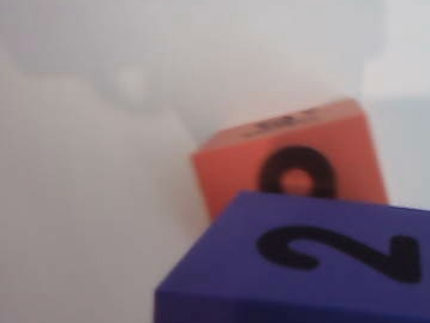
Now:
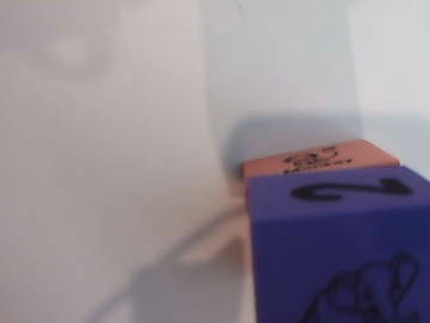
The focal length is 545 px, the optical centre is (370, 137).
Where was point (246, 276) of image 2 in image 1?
hidden
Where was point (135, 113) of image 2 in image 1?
[100, 85]
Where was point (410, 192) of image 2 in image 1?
moved
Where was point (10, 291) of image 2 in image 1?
[1, 275]
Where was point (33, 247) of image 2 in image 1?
[17, 231]
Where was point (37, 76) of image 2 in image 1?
[0, 54]
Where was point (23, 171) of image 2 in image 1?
out of view
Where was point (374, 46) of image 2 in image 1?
out of view
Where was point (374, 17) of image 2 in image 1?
out of view
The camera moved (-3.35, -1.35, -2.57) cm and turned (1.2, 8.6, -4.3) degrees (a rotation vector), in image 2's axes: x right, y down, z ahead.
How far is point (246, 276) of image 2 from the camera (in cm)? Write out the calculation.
Same point in image 1: hidden, so can't triangulate
Estimated depth ≈ 22.0 cm
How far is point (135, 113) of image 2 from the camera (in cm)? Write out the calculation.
Same point in image 1: (100, 85)
Lens distortion: small
With the camera's turn undone = (100, 85) rotated by (-1.2, -8.6, 4.3) degrees = (-5, 67)
Shift in x = -5 − 135 = -140 px
Pixels from centre = -5 − 370 = -375 px
Depth = (focal length × move right − pixels from centre × move ahead) / shift = (545 × (-3.35) − (-375) × (-2.57)) / (-140) = (-1825.75 − 963.75) / (-140) = -2789.5 / (-140) = 19.9 cm
